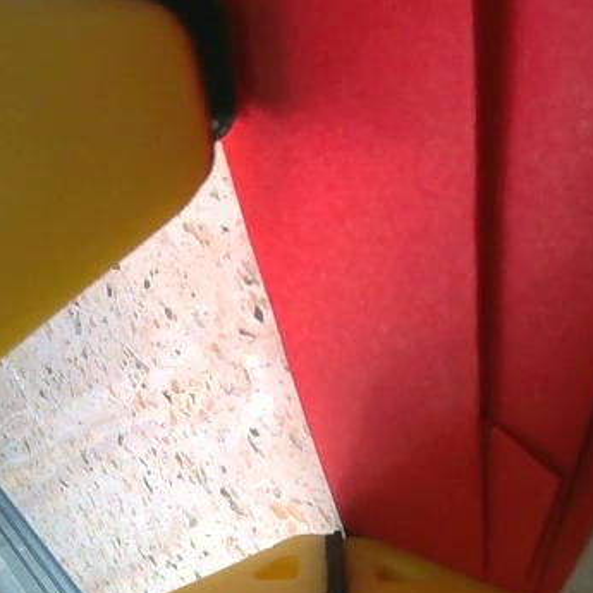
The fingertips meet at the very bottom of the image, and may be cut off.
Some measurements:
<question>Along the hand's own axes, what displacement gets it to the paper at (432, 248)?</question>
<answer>0.7 cm to the right, 5.2 cm up and 1.3 cm back</answer>
